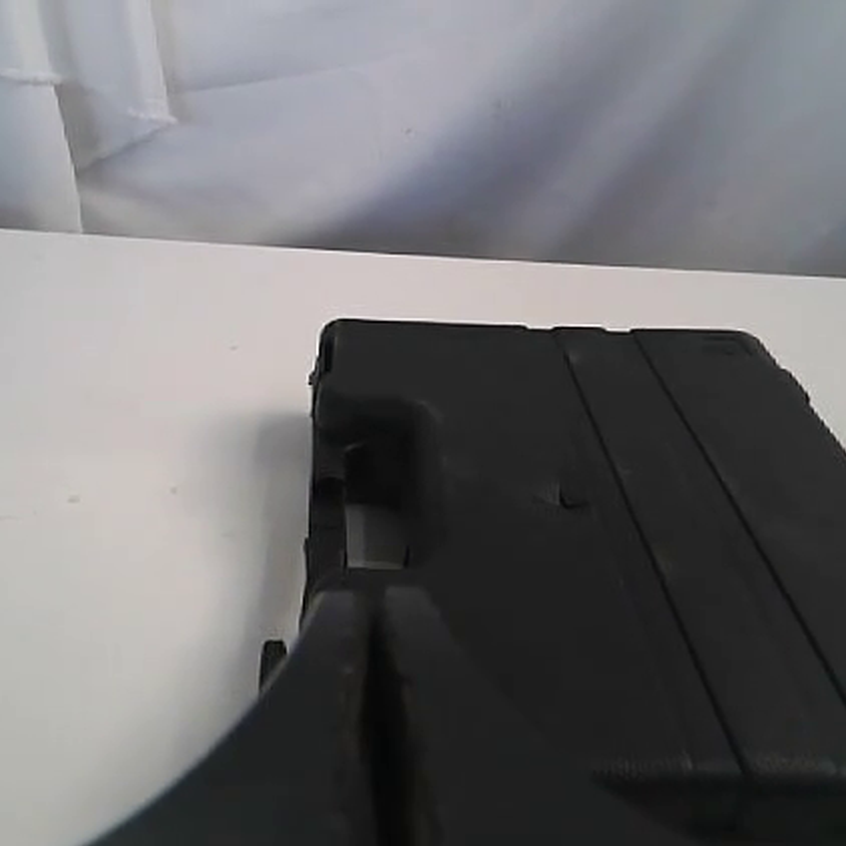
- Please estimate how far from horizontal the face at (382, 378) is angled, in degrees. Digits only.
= 1
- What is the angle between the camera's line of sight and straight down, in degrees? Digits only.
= 58
